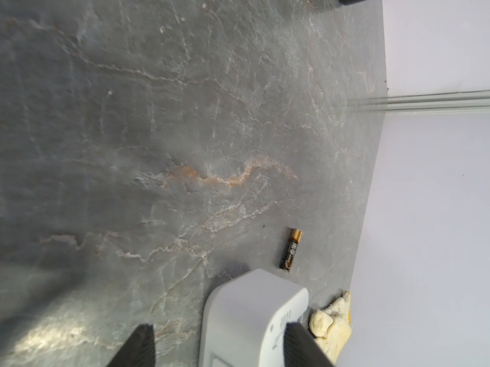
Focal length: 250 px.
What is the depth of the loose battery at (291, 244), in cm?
24.4
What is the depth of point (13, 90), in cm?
7.9
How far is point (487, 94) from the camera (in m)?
0.626
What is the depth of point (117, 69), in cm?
10.3
